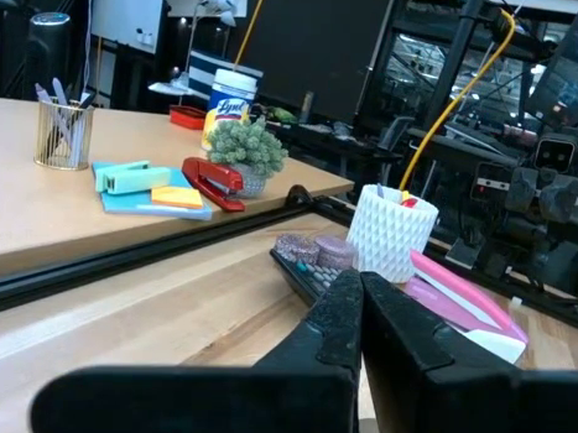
Check: the surface at 480,139 nearer than 2000 mm to camera?
a) No
b) Yes
Answer:
b
Which sits closer to the camera, the surface at 411,66 or the surface at 107,48, in this frame?
a) the surface at 411,66
b) the surface at 107,48
Answer:
a
Please give distance of the surface at 11,392 from the surface at 392,209.
a) 237 mm
b) 453 mm
Answer:
b
Estimate depth: the surface at 392,209.
a) 343 mm
b) 1470 mm
c) 905 mm
d) 557 mm
Answer:
d
How far back from the lens is the surface at 180,317?
a) 282 mm
b) 400 mm
Answer:
b
How far is the surface at 480,139 away from the surface at 235,244?
a) 538 mm
b) 1486 mm
c) 1059 mm
d) 755 mm
Answer:
d
